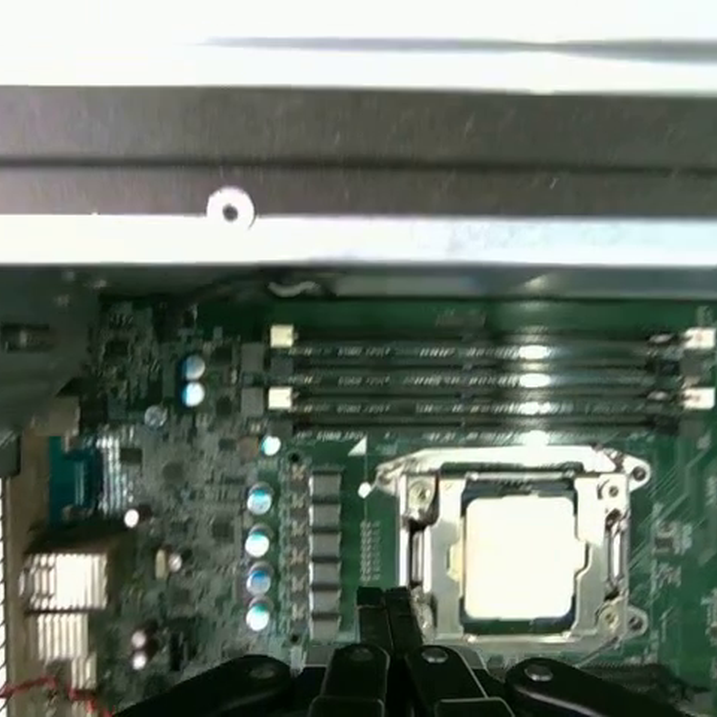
### With the silver cpu cover at (513, 538) as reference, answer right or left: where is the green motherboard at (244, 421) in the image?
left

### Would you say the silver cpu cover at (513, 538) is narrower than 4 inches? Write 1 for yes and 0 for no.
1

### To get the silver cpu cover at (513, 538) to the green motherboard at (244, 421), which way does it have to go in the frame: down or up?
up

